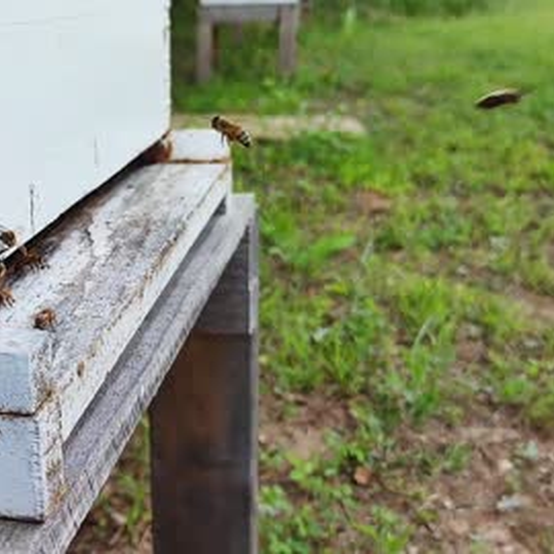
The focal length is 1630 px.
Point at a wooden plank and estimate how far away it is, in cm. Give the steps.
Position in the image: (113, 271)
Endpoints: (54, 380), (210, 134)
Span in the image = √((210 - 54)² + (380 - 134)²) = 291 px
True span ≈ 13.6 cm
Distance from the camera = focal length × true span / span in the image = 1630 × 13.6 / 291 = 76.2 cm
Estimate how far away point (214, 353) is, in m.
1.12
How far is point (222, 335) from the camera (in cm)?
110.7
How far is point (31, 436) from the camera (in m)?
0.61
